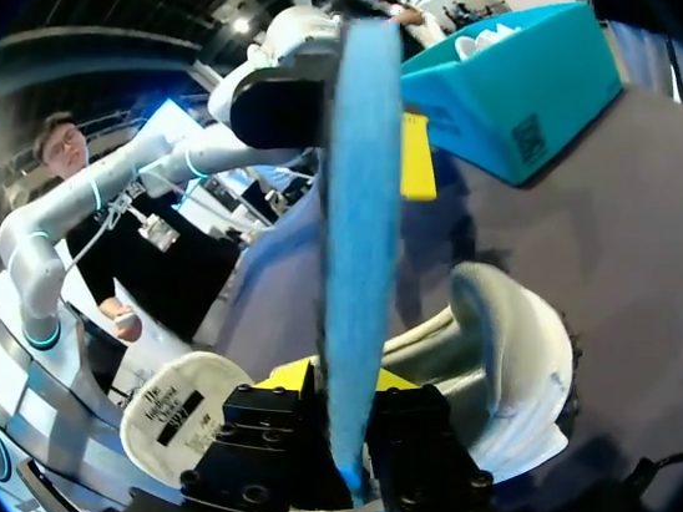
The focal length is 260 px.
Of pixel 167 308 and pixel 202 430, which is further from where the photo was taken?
pixel 167 308

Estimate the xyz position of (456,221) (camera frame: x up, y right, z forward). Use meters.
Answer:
(0.039, 0.127, 0.268)

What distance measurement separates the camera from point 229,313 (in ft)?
2.046

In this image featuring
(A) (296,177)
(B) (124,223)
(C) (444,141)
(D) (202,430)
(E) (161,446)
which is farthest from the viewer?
(A) (296,177)

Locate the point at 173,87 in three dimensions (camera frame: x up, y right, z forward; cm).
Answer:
(388.0, -376.5, 412.8)

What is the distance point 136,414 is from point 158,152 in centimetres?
58.4

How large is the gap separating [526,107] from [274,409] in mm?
296

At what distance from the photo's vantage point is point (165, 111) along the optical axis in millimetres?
1309

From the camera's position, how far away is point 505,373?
0.199ft

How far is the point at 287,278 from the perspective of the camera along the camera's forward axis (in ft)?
1.631

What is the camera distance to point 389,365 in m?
0.121

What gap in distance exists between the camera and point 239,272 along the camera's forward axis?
0.814 m

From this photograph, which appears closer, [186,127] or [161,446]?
[161,446]

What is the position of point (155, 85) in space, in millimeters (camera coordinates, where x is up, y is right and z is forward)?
(3835, -4065, 3746)

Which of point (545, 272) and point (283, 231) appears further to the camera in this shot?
point (283, 231)

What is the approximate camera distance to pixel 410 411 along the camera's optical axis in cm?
7.3

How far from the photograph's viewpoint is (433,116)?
0.308 meters

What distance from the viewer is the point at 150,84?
11.877ft

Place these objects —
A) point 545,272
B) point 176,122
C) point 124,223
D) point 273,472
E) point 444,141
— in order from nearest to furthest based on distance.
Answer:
point 273,472 → point 545,272 → point 444,141 → point 124,223 → point 176,122

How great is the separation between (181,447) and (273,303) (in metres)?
0.382

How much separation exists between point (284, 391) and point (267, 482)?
0.039 m

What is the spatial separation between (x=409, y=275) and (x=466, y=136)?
178mm

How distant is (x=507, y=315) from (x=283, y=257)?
0.556m
